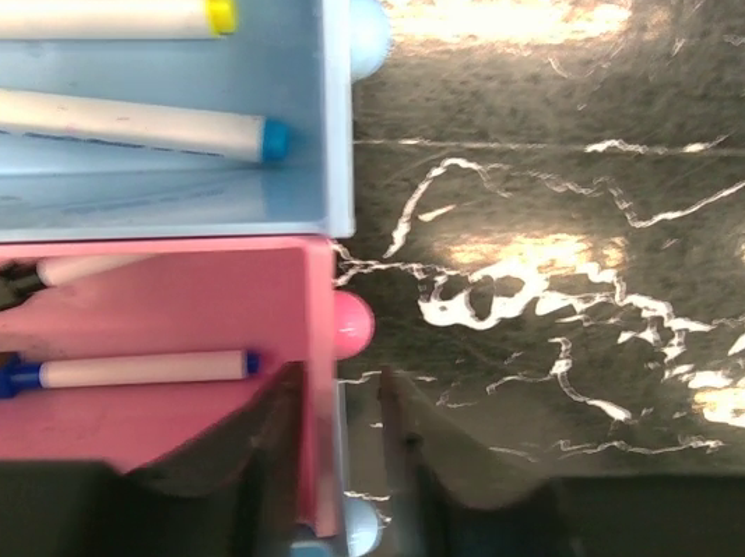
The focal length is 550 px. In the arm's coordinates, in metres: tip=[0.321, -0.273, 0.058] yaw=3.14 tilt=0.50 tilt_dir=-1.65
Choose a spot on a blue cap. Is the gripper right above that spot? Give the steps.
Blue cap: at (274, 143)
Where the gripper would land: (343, 375)
Gap right in the picture ≈ -0.019 m
Gap up in the picture ≈ 0.060 m
Picture right, in the arm's axes = (cos(yaw), sin(yaw)) = (cos(3.14), sin(3.14)) = (-1.000, 0.002)
Picture up, in the arm's axes = (-sin(yaw), cos(yaw)) = (-0.002, -1.000)
Move = gap right × picture right + gap up × picture up = -0.019 × (-1.000, 0.002) + 0.060 × (-0.002, -1.000) = (0.019, -0.060) m
Goal = tip + move = (0.321, -0.273) + (0.019, -0.060) = (0.340, -0.333) m
Length of the move = √(0.019² + (-0.060)²) = 0.063 m
Lined up (within 0.02 m)? 0.063 ≥ 0.02, so no
